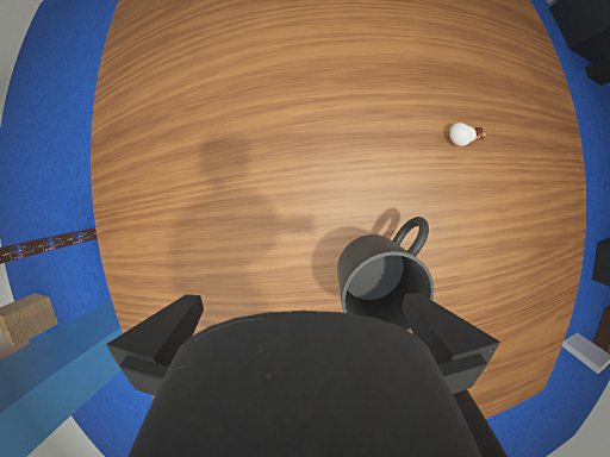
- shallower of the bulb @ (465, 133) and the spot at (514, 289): The bulb @ (465, 133)
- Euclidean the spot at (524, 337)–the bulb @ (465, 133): 37.5 centimeters
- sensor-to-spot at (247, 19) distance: 25.3 centimeters
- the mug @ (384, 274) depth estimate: 28.1 centimeters
